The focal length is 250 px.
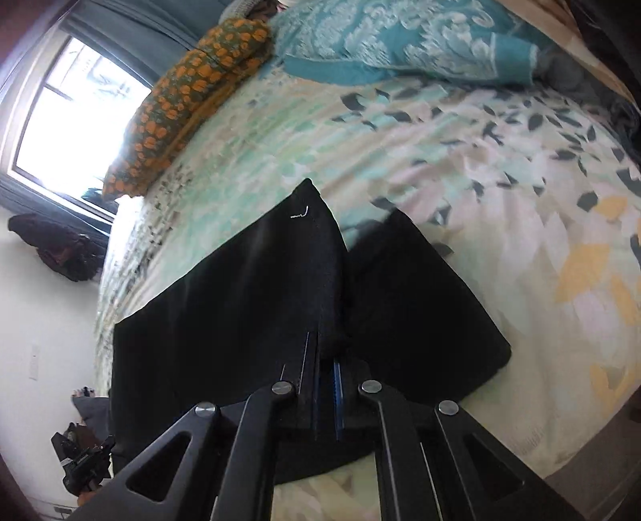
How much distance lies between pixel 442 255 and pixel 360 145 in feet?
0.505

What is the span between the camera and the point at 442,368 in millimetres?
119

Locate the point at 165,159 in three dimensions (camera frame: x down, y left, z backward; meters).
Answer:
(-0.488, 0.667, -0.792)

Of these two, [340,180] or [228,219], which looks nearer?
[340,180]

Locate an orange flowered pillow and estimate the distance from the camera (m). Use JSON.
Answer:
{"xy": [188, 100], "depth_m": 0.624}

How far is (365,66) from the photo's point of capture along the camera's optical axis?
0.260 m

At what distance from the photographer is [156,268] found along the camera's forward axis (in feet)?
1.569

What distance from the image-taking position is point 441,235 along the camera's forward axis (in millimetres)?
155

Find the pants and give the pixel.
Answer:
[240, 305]

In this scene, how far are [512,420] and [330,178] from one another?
0.832 feet

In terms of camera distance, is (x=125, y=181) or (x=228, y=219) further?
(x=125, y=181)

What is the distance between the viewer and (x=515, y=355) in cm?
10.2

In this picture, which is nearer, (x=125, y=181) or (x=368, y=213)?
(x=368, y=213)

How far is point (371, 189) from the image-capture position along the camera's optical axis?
203mm

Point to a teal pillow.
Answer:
[405,40]

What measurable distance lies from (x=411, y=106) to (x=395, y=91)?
4.8 cm

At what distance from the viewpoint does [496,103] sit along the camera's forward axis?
15.3cm

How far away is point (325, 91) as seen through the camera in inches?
13.19

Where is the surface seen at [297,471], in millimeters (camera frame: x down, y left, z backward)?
(150, 20, -144)

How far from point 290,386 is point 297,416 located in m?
0.010
